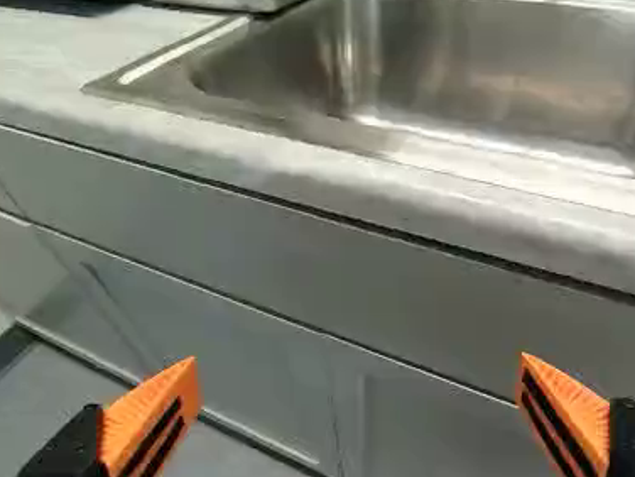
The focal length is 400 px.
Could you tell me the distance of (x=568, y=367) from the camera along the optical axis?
279mm

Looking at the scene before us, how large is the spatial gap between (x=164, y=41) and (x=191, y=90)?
143 mm

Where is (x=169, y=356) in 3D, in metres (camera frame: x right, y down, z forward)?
(-0.263, 0.212, 0.730)

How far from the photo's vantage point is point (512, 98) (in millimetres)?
601

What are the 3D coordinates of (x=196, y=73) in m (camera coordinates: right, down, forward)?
(-0.115, -0.157, 0.420)

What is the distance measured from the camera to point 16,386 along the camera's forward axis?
1.078 metres

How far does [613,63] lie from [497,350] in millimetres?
457

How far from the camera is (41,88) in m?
0.405

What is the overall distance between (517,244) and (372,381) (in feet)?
0.926

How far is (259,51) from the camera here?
51.1 centimetres

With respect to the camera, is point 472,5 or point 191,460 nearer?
point 472,5

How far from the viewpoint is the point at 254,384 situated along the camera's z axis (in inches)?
25.27

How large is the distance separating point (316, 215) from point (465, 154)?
0.111 meters

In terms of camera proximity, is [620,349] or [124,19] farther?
[124,19]

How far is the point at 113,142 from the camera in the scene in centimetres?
36.0

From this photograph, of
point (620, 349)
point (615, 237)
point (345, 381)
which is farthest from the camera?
point (345, 381)

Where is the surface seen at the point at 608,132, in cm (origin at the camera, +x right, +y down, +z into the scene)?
(41.4, -15.0, 55.2)

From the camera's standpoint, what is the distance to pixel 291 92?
58.3cm

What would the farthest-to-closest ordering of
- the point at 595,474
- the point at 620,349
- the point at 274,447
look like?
the point at 274,447
the point at 620,349
the point at 595,474

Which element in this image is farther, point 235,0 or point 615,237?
point 235,0

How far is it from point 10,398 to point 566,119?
1364 mm

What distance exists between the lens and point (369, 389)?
0.476 m

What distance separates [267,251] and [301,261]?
0.033 m
